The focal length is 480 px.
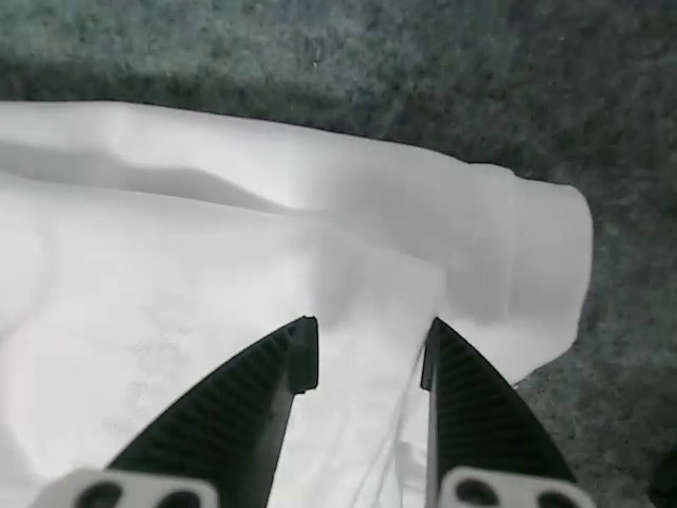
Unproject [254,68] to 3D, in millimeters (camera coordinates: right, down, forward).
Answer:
(-25, -49, 126)

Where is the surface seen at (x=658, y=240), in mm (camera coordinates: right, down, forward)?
(92, -4, 142)

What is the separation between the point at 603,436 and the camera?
0.175 meters

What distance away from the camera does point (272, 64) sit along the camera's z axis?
126 millimetres

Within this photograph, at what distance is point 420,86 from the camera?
12.7 centimetres

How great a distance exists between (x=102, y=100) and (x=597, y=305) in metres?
0.158

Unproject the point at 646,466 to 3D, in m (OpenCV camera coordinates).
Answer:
(0.113, 0.080, 0.181)

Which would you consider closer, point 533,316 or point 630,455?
point 533,316

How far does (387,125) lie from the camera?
0.428ft

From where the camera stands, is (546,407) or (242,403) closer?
(242,403)

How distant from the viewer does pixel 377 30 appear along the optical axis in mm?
122

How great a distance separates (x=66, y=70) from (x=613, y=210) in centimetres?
15.7

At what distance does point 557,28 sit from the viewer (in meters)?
0.120

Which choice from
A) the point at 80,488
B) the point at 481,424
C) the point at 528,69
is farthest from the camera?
the point at 528,69

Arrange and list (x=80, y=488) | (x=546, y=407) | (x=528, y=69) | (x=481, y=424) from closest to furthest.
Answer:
(x=80, y=488) < (x=481, y=424) < (x=528, y=69) < (x=546, y=407)

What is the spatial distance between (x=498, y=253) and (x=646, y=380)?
0.080 metres

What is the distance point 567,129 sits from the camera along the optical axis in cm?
13.0

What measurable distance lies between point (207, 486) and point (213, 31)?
106 millimetres

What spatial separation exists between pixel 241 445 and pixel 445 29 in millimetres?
107

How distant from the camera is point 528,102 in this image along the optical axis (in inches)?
5.01

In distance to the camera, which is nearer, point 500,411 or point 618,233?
point 500,411

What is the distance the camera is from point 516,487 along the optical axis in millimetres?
74

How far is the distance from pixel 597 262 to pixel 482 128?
56 millimetres
